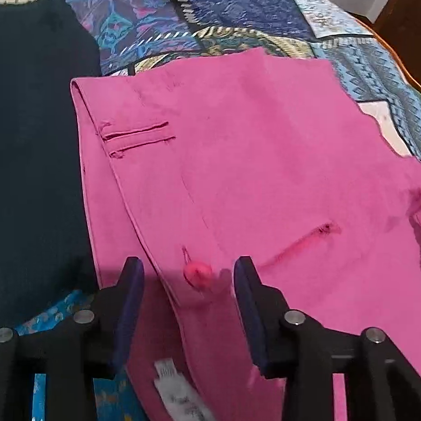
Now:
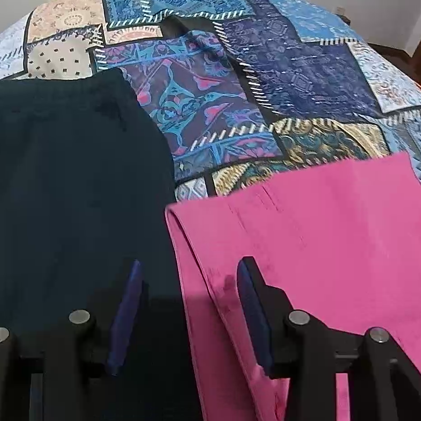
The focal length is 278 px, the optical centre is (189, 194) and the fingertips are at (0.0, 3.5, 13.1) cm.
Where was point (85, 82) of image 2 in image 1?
[33, 3]
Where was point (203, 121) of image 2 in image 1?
[135, 35]
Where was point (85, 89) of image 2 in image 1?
[32, 7]
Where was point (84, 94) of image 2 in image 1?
[31, 10]
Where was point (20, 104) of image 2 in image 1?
out of view
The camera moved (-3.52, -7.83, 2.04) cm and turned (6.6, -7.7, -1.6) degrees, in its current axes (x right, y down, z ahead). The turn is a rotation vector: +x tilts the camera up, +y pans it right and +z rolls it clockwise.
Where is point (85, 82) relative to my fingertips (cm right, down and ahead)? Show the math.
Match in image 1: (33, 3)
Lens distortion: too large to triangulate
Estimated depth ≈ 23.0 cm
Right of the camera ≈ -9.6 cm
Down from the camera ≈ -10.4 cm
From the fingertips = (right, down, depth) - fingertips = (-9.6, -10.4, 23.0) - (0.0, 3.5, 13.1) = (-9.6, -13.9, 9.9) cm
Between the fingers? no
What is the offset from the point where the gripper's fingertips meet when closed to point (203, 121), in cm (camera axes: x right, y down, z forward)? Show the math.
Match in image 1: (135, 35)
Lens distortion: too large to triangulate
Estimated depth ≈ 29.8 cm
Right of the camera ≈ 1.6 cm
Down from the camera ≈ -8.1 cm
From the fingertips = (right, down, depth) - fingertips = (1.6, -8.1, 29.8) - (0.0, 3.5, 13.1) = (1.6, -11.6, 16.7) cm
Between the fingers? no
